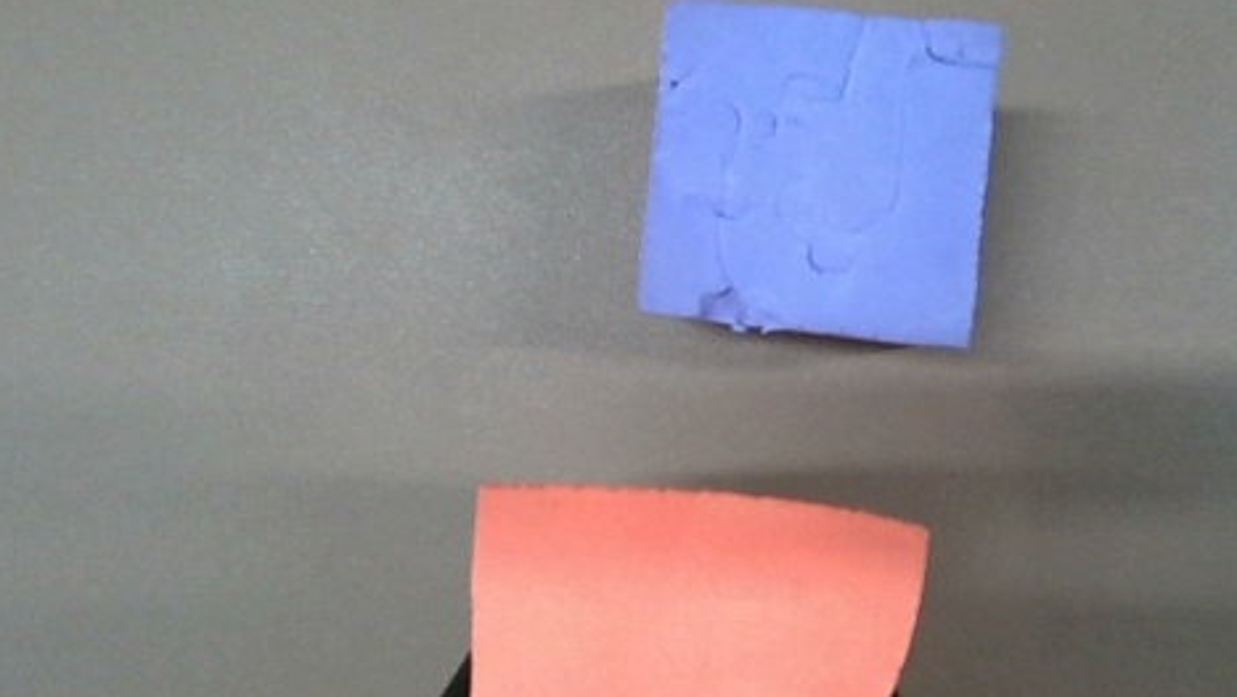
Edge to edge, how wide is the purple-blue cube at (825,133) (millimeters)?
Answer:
60
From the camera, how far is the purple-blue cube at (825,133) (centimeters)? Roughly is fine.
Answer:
19
